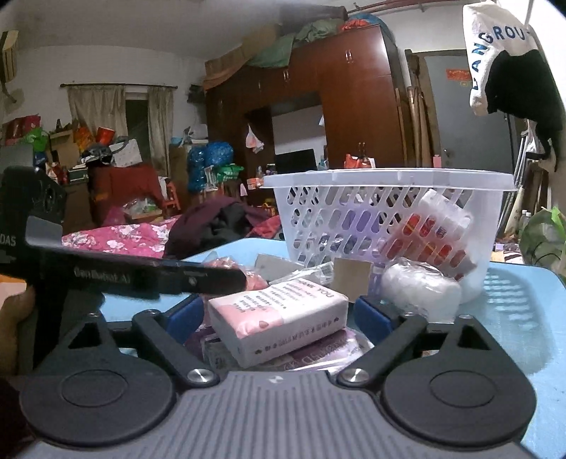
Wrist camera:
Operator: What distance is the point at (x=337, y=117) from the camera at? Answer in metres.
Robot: 2.39
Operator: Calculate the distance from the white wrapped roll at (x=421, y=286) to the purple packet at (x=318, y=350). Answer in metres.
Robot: 0.11
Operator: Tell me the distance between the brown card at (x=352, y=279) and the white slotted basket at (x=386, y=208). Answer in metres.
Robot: 0.07
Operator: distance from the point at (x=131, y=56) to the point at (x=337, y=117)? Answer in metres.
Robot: 3.29
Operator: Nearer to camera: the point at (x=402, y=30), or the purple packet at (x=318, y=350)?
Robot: purple packet at (x=318, y=350)
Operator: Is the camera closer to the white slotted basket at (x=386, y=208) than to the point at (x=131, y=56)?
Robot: yes
